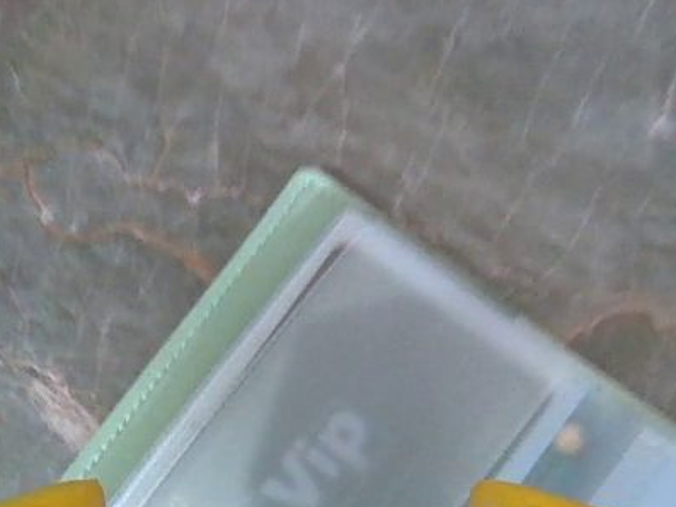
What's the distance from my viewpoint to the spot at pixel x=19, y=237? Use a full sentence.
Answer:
In this image, the depth of the spot at pixel x=19, y=237 is roughly 16.6 centimetres.
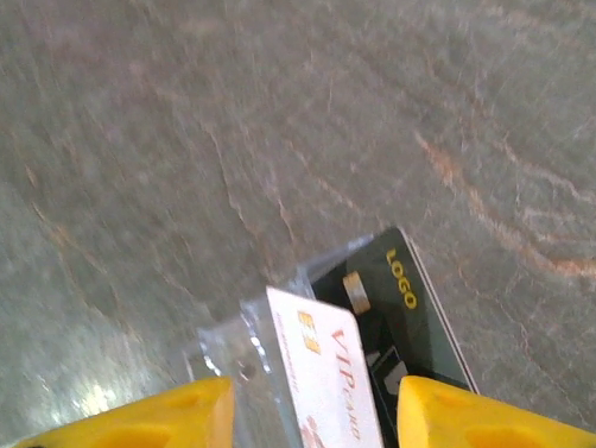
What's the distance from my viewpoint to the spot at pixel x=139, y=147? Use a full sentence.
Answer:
In this image, the depth of the spot at pixel x=139, y=147 is roughly 26.3 centimetres.
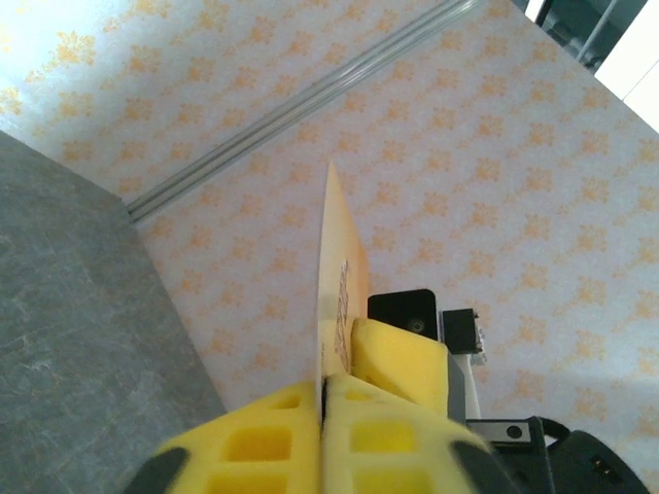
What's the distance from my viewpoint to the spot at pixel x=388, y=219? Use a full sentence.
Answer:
In this image, the depth of the spot at pixel x=388, y=219 is roughly 79.2 centimetres.
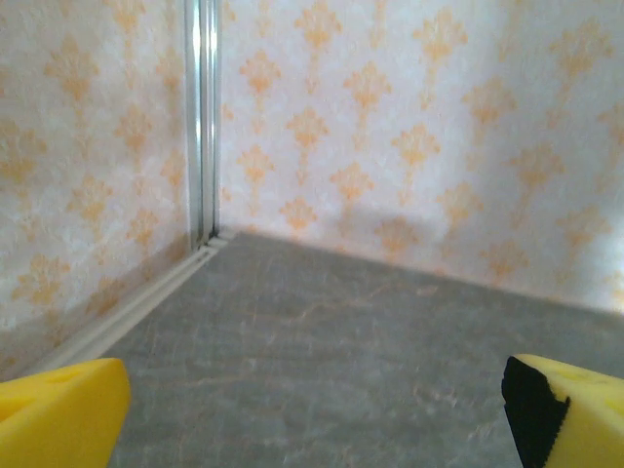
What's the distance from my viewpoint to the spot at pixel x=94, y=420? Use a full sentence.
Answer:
In this image, the depth of the spot at pixel x=94, y=420 is roughly 8.3 centimetres.
